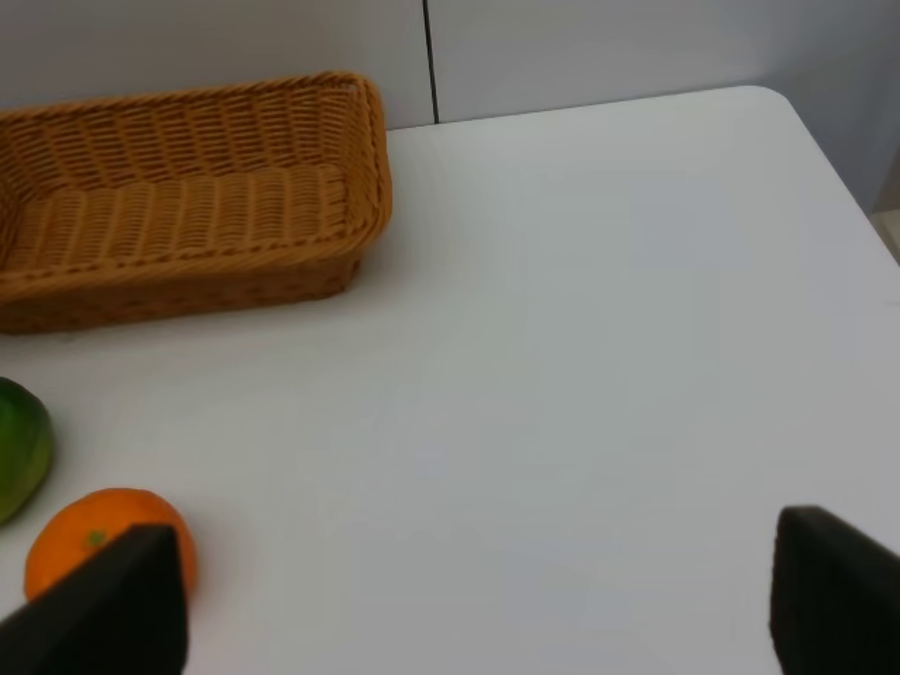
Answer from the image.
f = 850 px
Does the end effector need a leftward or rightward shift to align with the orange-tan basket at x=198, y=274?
Going by the photo, left.

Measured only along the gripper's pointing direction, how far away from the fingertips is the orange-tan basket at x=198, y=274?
14.5in or so.

